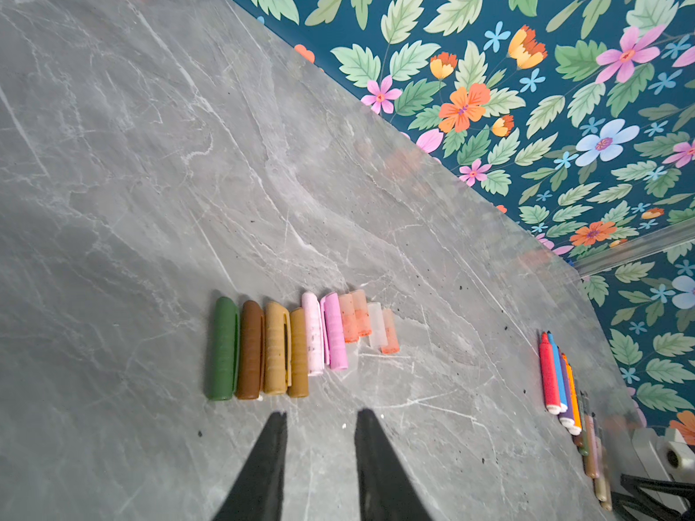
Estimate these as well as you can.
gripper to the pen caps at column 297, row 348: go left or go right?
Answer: left
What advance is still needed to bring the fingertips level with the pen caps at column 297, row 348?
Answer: 3.9 in
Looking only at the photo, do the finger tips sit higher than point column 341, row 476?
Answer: yes
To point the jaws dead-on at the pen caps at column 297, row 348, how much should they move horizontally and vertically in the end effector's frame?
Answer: left 0.7 in, down 2.4 in
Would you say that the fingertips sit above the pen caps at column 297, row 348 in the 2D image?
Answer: no
